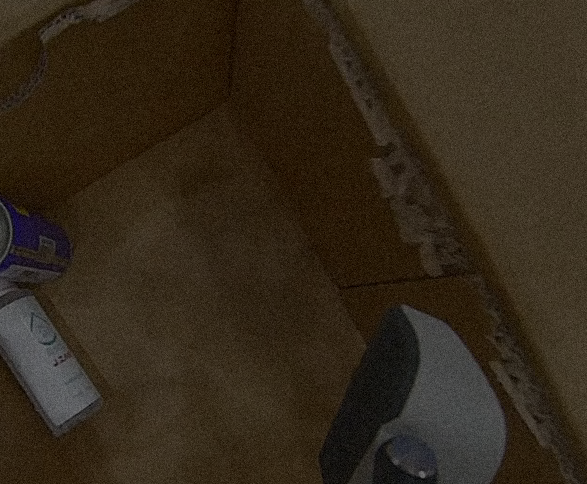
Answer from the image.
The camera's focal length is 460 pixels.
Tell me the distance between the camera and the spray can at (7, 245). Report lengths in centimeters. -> 20.0 cm
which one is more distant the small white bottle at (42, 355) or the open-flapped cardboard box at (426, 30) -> the small white bottle
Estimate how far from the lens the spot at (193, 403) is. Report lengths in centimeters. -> 29.4 cm
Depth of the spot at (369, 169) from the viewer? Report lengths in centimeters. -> 19.1 cm
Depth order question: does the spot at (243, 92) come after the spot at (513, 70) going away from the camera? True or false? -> true
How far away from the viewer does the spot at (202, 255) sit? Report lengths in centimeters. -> 30.4 cm
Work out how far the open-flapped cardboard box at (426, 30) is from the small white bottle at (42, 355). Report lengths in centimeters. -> 24.7 cm
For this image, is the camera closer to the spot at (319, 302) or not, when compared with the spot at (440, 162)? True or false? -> false
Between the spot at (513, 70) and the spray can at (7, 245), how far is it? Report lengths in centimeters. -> 21.6 cm
